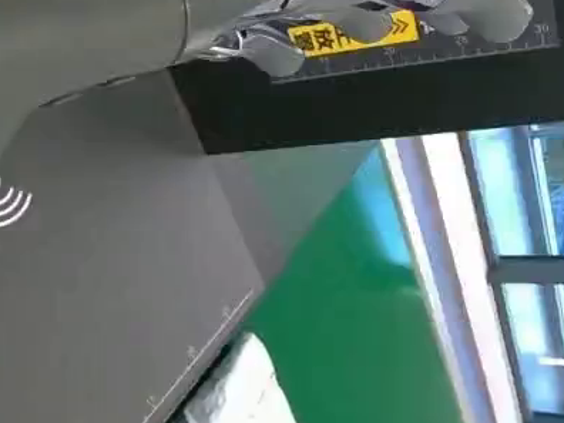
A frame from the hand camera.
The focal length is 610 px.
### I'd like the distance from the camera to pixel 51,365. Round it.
about 0.41 m

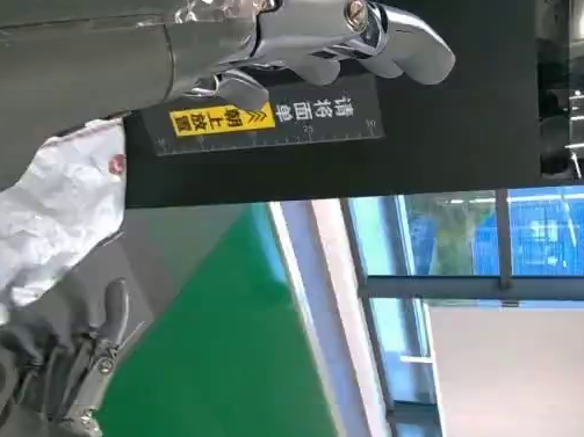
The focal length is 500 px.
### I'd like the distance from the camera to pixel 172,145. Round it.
about 0.43 m

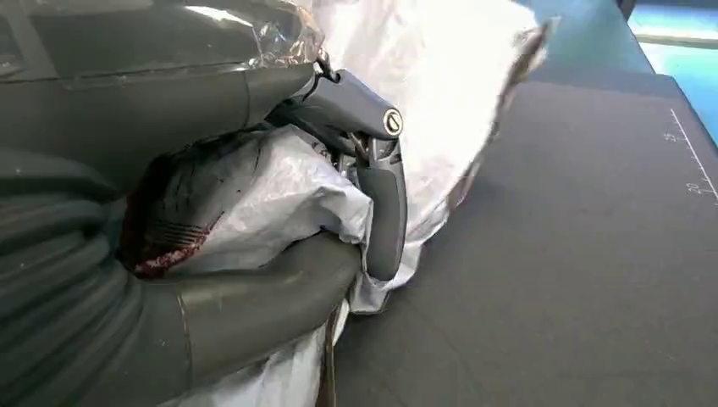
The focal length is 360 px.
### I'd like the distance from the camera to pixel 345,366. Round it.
about 0.12 m

